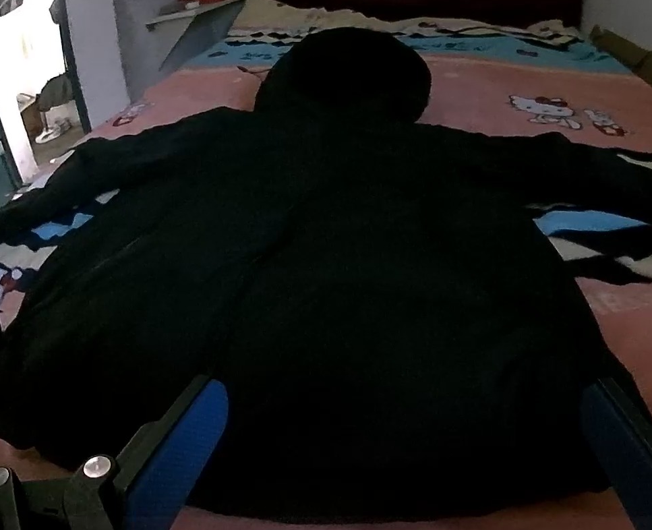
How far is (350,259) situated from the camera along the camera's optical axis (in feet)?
1.022

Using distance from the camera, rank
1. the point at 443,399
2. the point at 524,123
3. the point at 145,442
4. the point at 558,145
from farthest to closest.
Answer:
the point at 524,123 > the point at 558,145 > the point at 443,399 > the point at 145,442

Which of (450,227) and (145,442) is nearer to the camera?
(145,442)

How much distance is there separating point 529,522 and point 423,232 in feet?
0.832

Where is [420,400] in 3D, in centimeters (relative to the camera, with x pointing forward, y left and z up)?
(19.2, -4.4, -6.7)

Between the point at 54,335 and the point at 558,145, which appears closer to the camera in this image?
the point at 54,335

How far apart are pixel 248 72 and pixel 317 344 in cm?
103.1

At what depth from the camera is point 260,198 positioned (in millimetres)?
432

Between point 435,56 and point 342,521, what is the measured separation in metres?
1.196

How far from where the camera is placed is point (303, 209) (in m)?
0.413

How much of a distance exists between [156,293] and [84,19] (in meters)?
1.552

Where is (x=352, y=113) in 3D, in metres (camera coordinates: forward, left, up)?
(0.617, -0.037, 0.235)

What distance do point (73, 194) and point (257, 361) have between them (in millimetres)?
449

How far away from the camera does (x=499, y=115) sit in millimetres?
728

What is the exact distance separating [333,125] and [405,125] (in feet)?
0.354

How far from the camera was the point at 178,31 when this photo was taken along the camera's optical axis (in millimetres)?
1424

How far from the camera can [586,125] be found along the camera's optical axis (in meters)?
0.676

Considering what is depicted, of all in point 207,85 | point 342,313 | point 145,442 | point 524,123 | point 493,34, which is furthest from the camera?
point 493,34

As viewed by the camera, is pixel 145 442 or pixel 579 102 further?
pixel 579 102

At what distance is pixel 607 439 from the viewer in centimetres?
7.9

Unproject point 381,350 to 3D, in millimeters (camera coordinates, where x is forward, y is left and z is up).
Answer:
(217, -29, -46)

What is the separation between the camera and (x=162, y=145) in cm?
53.8

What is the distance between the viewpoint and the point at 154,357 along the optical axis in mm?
239
